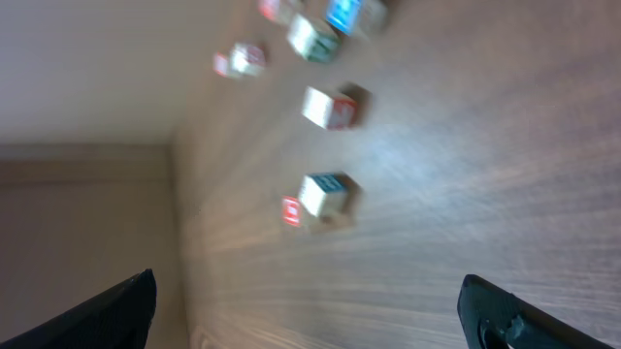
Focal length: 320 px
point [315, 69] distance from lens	34.6 cm.
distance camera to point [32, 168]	85.3 cm.
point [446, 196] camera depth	22.4 cm.
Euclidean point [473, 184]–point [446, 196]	2.1 cm.
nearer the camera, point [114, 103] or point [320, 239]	Point [320, 239].
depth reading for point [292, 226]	40.2 cm.
